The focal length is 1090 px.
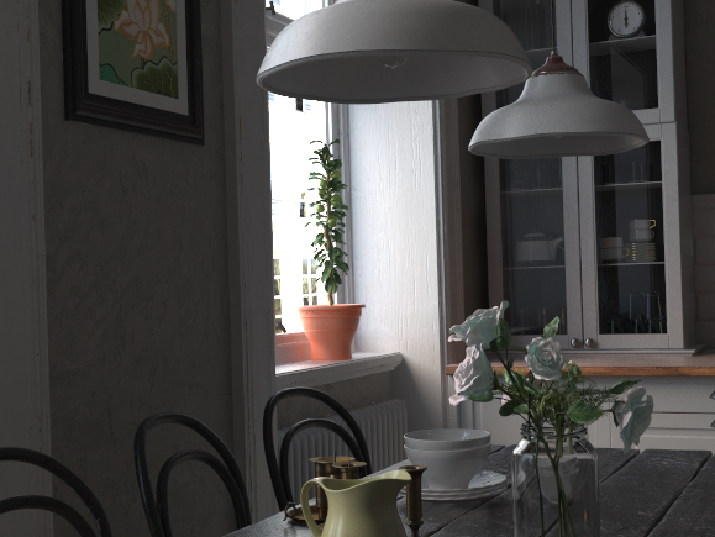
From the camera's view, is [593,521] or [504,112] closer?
[593,521]

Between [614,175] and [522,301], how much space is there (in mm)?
643

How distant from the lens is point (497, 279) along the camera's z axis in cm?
464

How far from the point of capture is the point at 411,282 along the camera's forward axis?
170 inches

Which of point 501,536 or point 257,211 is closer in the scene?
point 501,536

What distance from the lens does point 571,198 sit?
4.51 meters

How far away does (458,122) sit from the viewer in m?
4.58

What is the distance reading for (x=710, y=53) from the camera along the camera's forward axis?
4.67 meters

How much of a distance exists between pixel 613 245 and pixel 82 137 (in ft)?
8.73

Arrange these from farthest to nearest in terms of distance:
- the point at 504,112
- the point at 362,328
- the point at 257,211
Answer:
1. the point at 362,328
2. the point at 257,211
3. the point at 504,112

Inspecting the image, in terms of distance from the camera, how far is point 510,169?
15.2 feet

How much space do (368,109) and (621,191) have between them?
1.08m

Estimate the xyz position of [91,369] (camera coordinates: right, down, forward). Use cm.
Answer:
(-57, 22, 235)

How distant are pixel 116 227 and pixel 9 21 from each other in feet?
1.72

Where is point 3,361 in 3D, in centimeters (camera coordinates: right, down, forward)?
(-67, 18, 207)

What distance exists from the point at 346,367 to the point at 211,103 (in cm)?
135

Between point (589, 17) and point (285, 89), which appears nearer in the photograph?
point (285, 89)

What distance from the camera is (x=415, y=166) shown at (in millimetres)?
4323

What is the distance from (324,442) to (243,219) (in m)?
1.01

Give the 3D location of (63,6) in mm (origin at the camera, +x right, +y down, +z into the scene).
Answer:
(-615, -548, 2300)

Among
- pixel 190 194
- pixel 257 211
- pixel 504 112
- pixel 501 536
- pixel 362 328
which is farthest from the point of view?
pixel 362 328

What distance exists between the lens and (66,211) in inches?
90.3

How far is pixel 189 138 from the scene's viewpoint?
2704 mm
